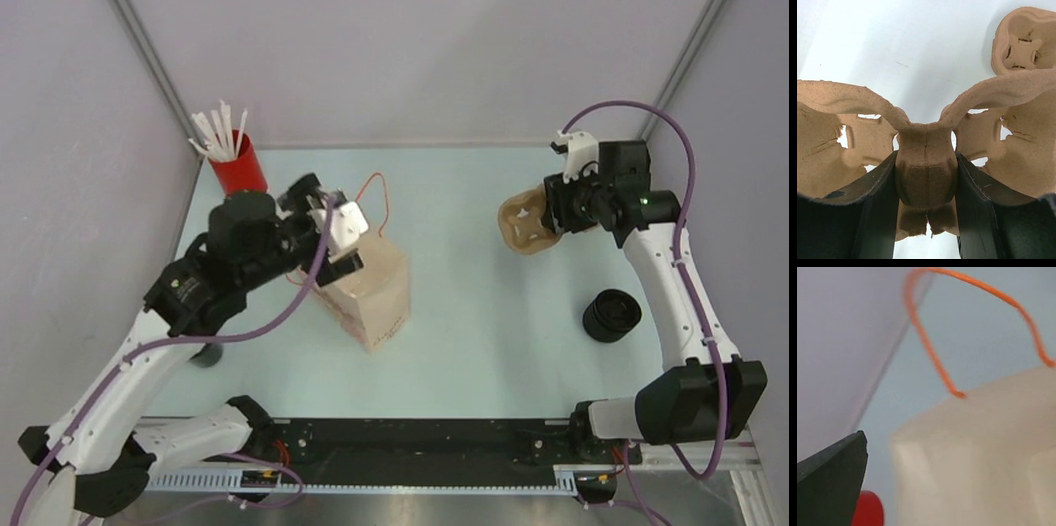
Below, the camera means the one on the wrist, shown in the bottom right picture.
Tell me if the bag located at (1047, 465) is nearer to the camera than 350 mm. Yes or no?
no
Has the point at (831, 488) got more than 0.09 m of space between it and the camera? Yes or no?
yes
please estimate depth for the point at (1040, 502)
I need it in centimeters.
About 47.0 cm.
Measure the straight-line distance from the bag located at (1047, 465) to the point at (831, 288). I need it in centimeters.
46.4 cm or so.
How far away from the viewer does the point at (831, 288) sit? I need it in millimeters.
Approximately 654 mm.
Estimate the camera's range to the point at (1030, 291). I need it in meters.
Around 0.549 m.
